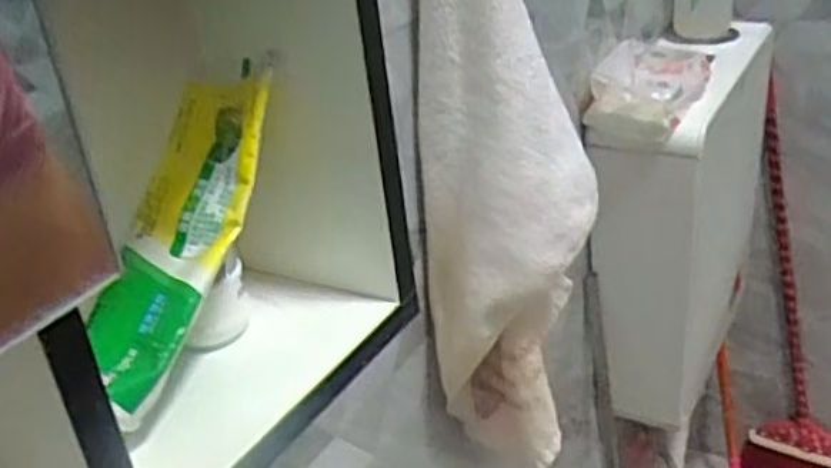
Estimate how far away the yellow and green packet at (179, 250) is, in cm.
39.6
